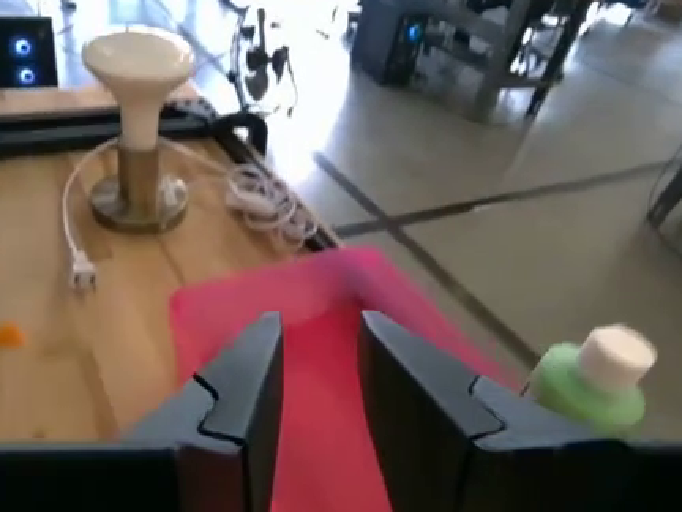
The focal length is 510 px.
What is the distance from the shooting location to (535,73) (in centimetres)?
359.8

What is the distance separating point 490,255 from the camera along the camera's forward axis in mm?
2191

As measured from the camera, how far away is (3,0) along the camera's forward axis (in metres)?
1.95

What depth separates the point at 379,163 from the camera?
8.632 ft

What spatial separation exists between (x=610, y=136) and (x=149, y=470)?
403.1 centimetres

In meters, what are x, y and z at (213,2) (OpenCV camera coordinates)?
(-1.069, -2.127, 4.175)

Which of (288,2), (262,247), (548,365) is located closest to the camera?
(548,365)

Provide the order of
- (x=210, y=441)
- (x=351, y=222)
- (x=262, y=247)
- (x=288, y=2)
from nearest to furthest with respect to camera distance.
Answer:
(x=210, y=441) < (x=262, y=247) < (x=351, y=222) < (x=288, y=2)

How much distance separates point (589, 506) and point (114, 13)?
4246 millimetres

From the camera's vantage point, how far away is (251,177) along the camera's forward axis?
573 millimetres

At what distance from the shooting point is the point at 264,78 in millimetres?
2509

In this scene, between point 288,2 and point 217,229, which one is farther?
point 288,2

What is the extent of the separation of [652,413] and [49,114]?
182.3 cm

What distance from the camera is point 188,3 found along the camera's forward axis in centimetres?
402.6

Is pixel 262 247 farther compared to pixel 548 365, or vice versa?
pixel 262 247

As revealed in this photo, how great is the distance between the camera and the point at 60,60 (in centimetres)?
274.5

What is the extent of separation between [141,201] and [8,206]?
131 millimetres

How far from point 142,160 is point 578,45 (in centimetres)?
576.8

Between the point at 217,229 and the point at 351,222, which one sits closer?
the point at 217,229

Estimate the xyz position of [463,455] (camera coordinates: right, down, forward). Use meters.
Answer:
(0.015, 0.025, 0.066)

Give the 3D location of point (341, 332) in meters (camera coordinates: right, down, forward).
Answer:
(-0.001, 0.066, 0.446)

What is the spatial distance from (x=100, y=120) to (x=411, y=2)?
3080 mm

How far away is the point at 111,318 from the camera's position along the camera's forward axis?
39.8 centimetres
